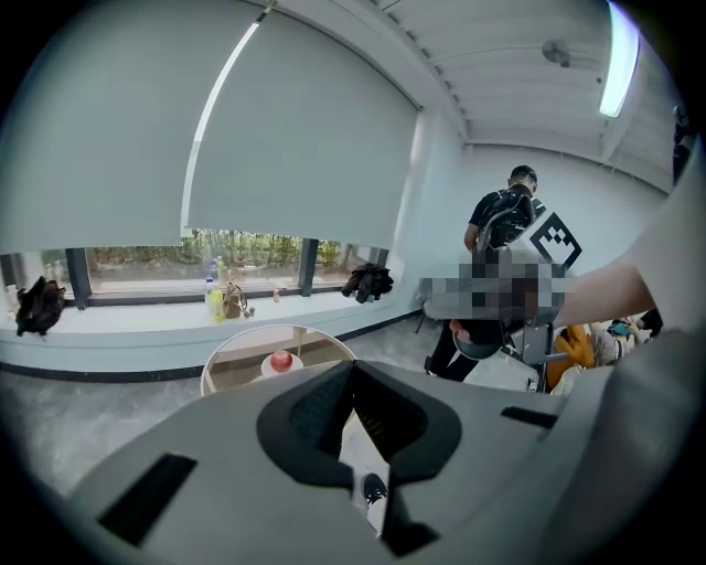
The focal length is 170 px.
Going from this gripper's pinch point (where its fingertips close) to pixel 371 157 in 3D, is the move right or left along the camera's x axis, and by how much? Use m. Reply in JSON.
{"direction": "right", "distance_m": 0.153}

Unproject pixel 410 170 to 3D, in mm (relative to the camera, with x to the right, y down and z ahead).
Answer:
(676, -1317, 1716)

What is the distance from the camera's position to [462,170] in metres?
2.165

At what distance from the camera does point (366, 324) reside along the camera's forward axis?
72.04 inches

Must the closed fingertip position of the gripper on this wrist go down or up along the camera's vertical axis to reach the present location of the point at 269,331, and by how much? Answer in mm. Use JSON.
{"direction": "down", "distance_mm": 223}

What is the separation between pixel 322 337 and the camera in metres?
0.909

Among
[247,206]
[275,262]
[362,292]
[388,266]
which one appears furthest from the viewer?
[388,266]

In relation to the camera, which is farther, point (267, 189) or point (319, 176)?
point (319, 176)

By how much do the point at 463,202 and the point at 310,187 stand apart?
2462 millimetres

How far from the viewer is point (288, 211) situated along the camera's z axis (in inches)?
43.57

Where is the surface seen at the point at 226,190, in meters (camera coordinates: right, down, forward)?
(-0.780, -0.556, 0.800)

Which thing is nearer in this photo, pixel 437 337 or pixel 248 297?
pixel 248 297

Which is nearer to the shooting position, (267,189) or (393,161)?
(267,189)

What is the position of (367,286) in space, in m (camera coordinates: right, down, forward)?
(0.144, 0.057, 1.735)

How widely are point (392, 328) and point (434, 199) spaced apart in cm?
175.2

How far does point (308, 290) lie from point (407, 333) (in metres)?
1.410

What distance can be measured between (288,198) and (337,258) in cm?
83.5

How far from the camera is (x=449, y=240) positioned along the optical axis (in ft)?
8.225

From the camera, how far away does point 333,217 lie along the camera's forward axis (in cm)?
136.2

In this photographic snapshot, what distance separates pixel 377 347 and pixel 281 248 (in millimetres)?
1382

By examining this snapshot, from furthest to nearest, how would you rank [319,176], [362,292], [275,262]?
[362,292] > [275,262] > [319,176]

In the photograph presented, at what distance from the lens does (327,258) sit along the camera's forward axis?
169.4cm

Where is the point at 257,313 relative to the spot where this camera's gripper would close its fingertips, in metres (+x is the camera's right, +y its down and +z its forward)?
(-0.681, 0.178, 0.947)

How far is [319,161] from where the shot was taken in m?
1.101

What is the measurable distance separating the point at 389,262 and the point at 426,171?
3.787 ft

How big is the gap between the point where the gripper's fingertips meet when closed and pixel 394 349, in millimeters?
1827

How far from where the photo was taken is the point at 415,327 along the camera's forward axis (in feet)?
7.479
